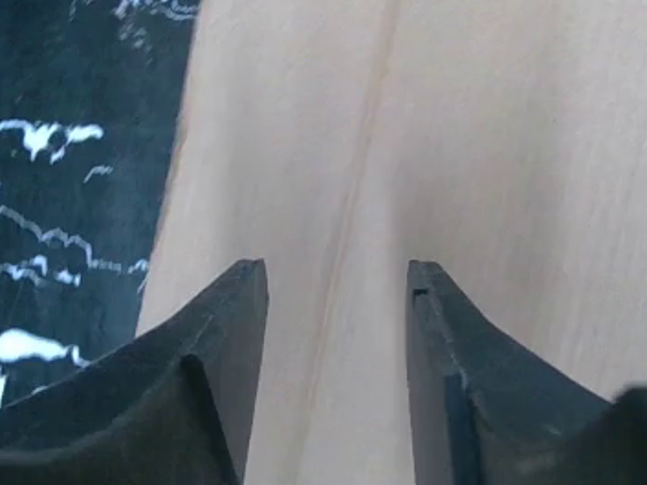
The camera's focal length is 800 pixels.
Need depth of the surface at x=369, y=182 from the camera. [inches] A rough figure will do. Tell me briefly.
Relative to the camera, the surface at x=369, y=182 sits at a depth of 8 inches.
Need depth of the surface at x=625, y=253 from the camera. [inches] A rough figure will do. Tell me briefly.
Relative to the camera, the surface at x=625, y=253 sits at a depth of 7 inches.
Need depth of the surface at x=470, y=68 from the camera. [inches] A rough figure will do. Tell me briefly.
Relative to the camera, the surface at x=470, y=68 sits at a depth of 7 inches.
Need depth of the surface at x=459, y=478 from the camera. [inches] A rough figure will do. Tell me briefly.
Relative to the camera, the surface at x=459, y=478 sits at a depth of 3 inches.
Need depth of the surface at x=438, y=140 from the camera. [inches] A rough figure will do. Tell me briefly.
Relative to the camera, the surface at x=438, y=140 sits at a depth of 8 inches.
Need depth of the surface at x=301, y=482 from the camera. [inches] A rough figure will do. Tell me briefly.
Relative to the camera, the surface at x=301, y=482 sits at a depth of 8 inches.
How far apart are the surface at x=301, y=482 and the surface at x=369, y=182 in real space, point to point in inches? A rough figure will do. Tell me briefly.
The estimated distance from the surface at x=369, y=182 to the surface at x=301, y=482 is 3 inches.
